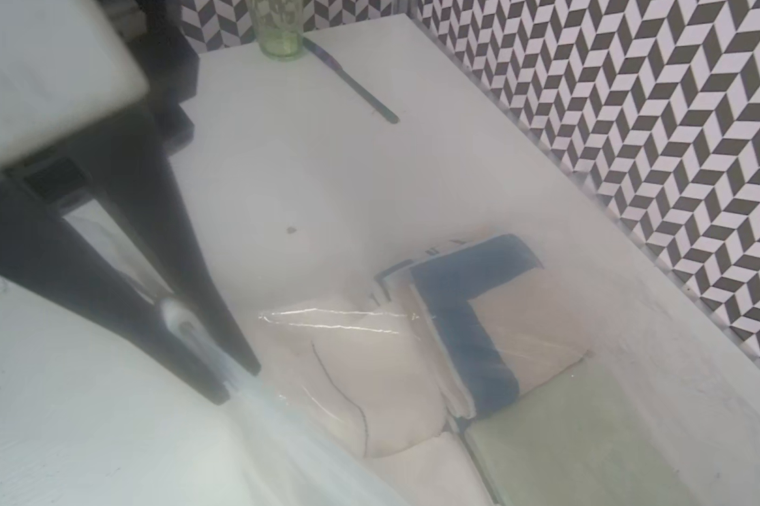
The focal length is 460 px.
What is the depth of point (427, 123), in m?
0.67
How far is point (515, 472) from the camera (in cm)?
41.7
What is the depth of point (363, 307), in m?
0.47
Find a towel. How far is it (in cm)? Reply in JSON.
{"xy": [495, 330], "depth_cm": 49.5}
